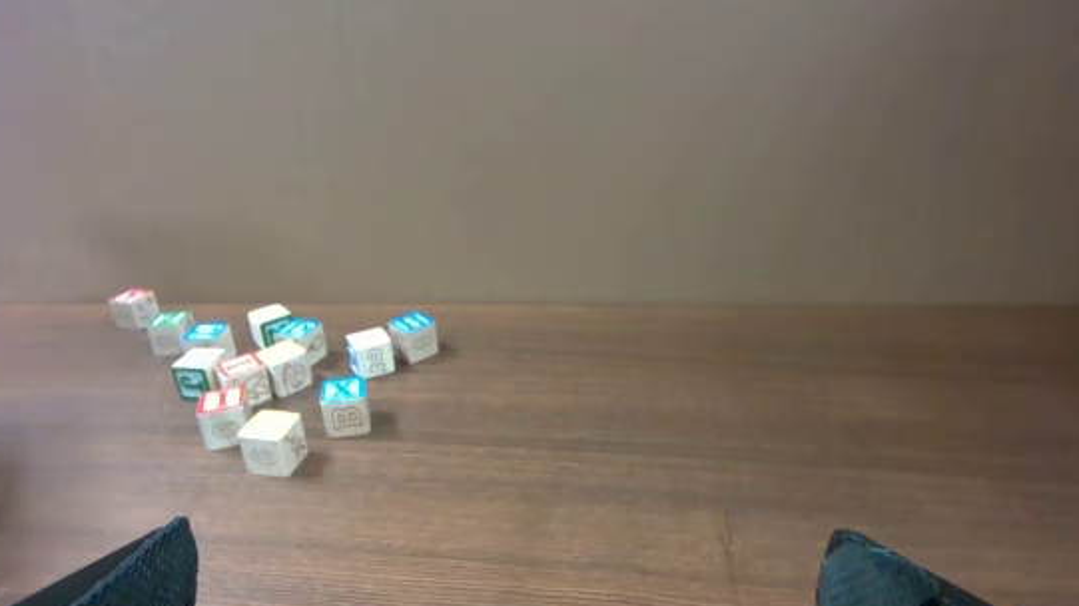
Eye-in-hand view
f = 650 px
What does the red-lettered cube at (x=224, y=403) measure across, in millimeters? 34
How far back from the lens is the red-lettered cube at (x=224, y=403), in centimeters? 43.9
